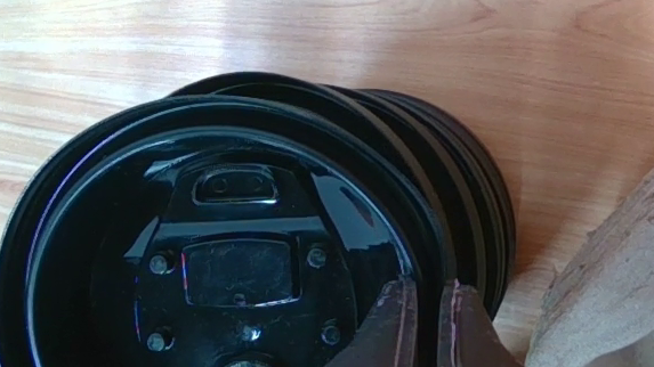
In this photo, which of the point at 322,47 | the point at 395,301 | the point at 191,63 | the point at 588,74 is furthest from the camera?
the point at 191,63

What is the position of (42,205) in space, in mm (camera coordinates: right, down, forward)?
(-55, 5, 153)

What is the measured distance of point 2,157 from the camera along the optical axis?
32.0 centimetres

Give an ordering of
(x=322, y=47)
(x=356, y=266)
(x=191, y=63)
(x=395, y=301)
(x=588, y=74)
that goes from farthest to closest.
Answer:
(x=191, y=63) → (x=322, y=47) → (x=588, y=74) → (x=356, y=266) → (x=395, y=301)

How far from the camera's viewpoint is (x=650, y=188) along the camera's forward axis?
162 millimetres

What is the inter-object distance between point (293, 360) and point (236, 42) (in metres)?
0.135

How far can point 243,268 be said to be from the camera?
0.521ft

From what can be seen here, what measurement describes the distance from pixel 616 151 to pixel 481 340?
13.2cm

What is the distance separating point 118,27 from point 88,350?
0.152 metres

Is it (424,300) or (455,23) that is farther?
(455,23)

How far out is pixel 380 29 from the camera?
23.9 centimetres

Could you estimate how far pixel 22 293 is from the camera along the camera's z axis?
6.18 inches

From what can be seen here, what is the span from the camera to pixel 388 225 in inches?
5.56

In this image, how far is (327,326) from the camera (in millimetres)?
158

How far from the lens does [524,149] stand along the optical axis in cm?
22.7

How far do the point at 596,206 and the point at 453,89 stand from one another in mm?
58

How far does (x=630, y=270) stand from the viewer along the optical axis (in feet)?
0.479

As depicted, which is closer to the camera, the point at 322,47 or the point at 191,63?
the point at 322,47

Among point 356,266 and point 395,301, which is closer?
point 395,301

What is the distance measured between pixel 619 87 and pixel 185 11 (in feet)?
0.493

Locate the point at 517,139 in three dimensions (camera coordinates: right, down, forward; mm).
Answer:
(60, -14, 228)

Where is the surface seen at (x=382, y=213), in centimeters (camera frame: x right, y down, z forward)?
(1.1, 0.6, 14.1)

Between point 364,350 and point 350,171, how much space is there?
0.149 feet
